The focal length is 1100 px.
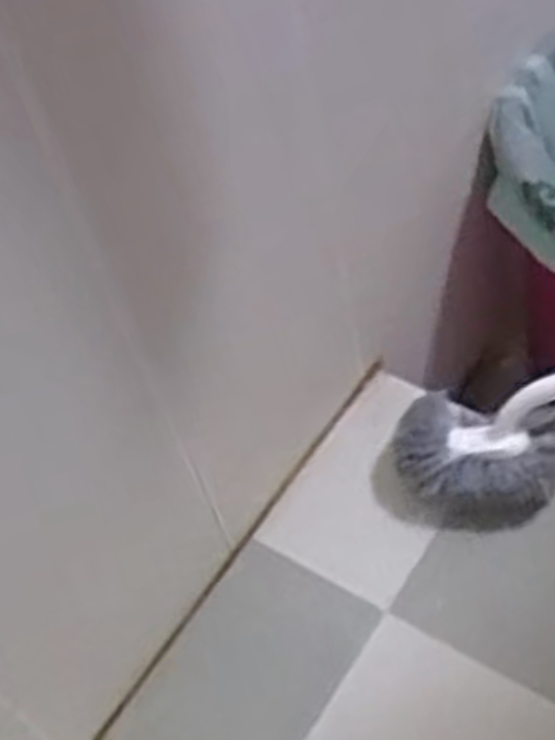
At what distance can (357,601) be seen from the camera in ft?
2.211

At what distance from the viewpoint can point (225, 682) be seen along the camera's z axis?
25.96 inches

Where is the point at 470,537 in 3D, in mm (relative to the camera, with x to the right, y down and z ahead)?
(121, 105, 680)

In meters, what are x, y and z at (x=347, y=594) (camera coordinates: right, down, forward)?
(0.044, 0.138, 0.677)

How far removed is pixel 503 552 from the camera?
674 millimetres

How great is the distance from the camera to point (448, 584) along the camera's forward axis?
2.197ft

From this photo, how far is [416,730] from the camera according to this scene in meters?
0.622

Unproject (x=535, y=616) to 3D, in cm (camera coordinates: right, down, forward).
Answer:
(15.6, 14.9, 65.0)

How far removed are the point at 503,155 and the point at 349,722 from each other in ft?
1.268

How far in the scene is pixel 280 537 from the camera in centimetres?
70.2

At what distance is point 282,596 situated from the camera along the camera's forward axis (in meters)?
0.681

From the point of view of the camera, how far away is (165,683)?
660mm

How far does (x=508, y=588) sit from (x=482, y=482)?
0.223 ft

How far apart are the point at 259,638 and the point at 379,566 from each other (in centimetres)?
8.6

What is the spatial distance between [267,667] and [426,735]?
10.4cm

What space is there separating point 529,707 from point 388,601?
0.343ft

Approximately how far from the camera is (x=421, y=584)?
67.1 cm

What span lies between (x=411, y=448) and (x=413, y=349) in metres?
0.126
